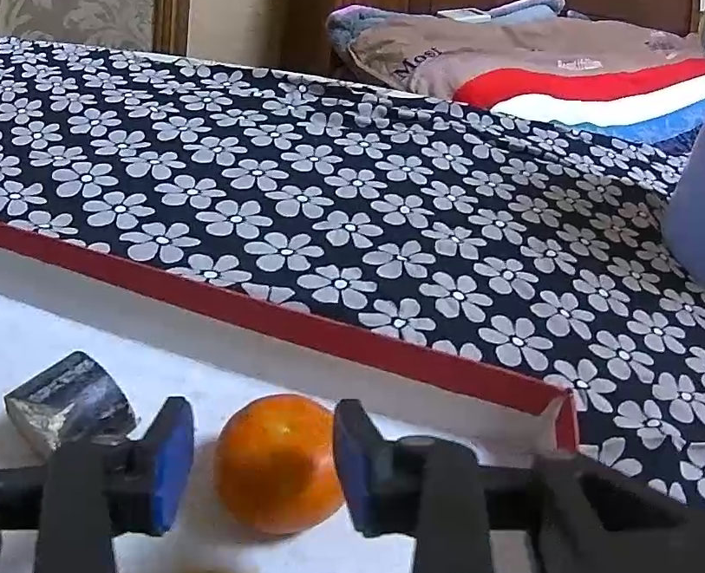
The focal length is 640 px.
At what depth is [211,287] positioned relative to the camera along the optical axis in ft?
0.765

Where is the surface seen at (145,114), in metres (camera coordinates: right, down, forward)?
(-0.144, -0.121, 0.426)

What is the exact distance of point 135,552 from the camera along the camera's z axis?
0.179m

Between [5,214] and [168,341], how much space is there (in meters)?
0.144

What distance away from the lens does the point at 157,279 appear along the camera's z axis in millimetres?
235

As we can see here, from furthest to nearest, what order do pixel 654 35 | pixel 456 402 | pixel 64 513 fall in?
pixel 654 35, pixel 456 402, pixel 64 513

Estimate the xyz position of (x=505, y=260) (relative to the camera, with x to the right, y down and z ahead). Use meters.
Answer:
(0.087, -0.014, 0.363)

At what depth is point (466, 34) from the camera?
109.6cm

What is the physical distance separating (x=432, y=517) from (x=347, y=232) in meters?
0.283

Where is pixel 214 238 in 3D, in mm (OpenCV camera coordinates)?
(-71, -24, 327)

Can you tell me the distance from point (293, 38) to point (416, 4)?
26.9 centimetres

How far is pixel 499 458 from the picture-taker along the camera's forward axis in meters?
0.235

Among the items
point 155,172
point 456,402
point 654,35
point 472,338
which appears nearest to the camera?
point 456,402

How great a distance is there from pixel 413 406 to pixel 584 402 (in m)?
0.090

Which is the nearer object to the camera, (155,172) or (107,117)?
(155,172)

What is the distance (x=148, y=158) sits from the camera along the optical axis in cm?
38.3

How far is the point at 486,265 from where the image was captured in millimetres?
354

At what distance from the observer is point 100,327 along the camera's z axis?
0.814 feet

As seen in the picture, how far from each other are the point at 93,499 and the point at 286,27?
1.228 meters

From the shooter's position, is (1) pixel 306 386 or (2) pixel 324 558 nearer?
(2) pixel 324 558

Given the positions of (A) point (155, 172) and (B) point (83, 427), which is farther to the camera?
(A) point (155, 172)

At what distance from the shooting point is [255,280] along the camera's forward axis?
0.303 metres

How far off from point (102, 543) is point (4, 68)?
53.8 centimetres
